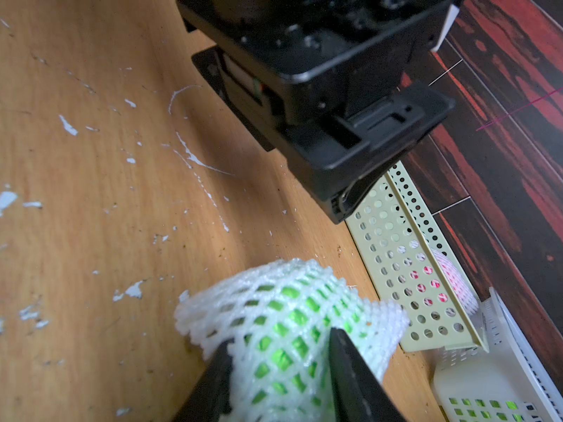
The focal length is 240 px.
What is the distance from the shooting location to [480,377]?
25.9 centimetres

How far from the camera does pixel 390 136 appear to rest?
0.078 meters

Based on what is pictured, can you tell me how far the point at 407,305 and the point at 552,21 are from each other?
51.7cm

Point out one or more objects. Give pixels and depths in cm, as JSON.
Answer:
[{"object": "round green apple", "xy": [290, 292], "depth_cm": 9.9}]

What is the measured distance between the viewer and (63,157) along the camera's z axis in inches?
4.61

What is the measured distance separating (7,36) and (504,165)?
24.57 inches

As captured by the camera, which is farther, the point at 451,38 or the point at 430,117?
the point at 451,38

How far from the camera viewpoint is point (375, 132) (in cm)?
7.9

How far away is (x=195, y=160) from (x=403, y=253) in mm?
257

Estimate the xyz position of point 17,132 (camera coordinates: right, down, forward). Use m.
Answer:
(-0.122, -0.034, 0.108)

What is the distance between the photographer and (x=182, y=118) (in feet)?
0.634

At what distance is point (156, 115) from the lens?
17.4cm

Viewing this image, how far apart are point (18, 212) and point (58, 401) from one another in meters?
0.070

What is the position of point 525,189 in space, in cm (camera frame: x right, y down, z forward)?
(42.0, -3.5, 40.9)

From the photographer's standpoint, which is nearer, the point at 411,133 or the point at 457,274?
the point at 411,133

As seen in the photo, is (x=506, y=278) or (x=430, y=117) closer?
(x=430, y=117)

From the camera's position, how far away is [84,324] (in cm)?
9.6

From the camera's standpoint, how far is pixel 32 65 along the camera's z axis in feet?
0.411
